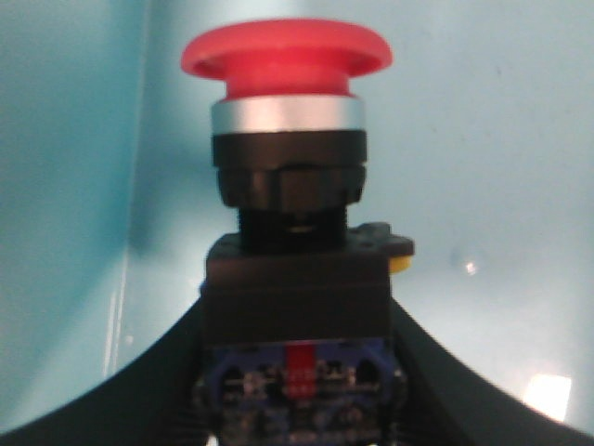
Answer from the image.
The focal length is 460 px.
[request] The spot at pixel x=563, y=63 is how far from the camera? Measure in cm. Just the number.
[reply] 15.6
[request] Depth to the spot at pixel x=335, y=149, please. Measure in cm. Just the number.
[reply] 8.0
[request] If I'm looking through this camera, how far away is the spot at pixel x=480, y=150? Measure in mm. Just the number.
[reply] 161
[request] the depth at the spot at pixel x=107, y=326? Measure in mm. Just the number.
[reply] 161
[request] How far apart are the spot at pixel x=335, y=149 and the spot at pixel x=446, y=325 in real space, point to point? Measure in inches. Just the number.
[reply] 4.6
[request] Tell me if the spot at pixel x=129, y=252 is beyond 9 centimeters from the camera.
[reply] Yes.
